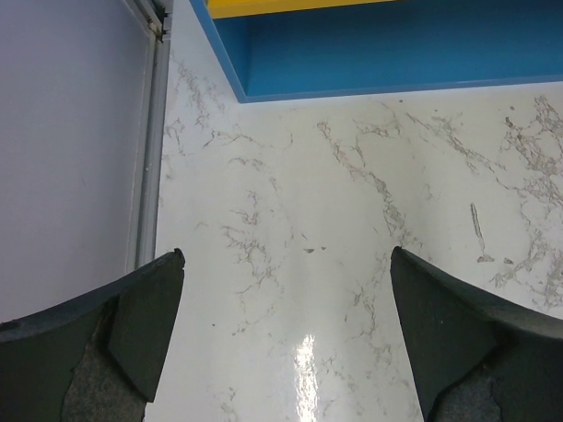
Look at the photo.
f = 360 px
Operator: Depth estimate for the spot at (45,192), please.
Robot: ~33.7 centimetres
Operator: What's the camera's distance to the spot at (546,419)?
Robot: ~6.2 centimetres
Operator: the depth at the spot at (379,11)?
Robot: ~43.3 centimetres
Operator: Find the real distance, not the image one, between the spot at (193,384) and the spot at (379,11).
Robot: ~46.9 centimetres
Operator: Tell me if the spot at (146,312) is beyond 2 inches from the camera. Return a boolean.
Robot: True
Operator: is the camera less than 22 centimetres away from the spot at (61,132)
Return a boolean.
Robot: False
